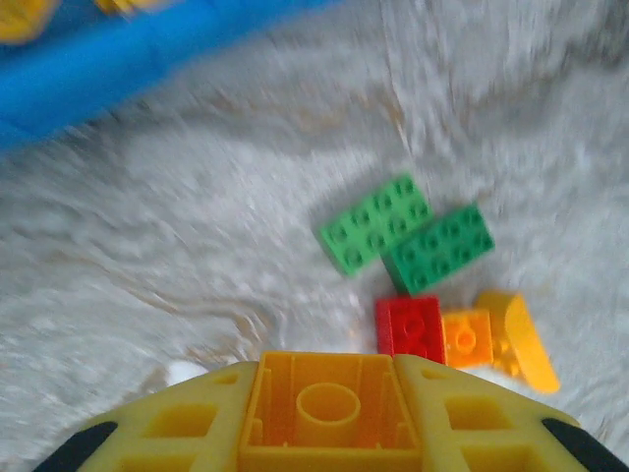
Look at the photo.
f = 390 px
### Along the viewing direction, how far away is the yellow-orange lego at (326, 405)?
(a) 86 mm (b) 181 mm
a

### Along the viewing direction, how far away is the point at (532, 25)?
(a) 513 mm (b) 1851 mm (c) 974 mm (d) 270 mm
d

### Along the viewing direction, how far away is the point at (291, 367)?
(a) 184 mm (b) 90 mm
b

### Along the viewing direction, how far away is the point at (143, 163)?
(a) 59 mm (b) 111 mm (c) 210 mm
c

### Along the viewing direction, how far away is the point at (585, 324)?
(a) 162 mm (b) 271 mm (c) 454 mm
b

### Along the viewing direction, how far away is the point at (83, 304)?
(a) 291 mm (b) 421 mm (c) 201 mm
c

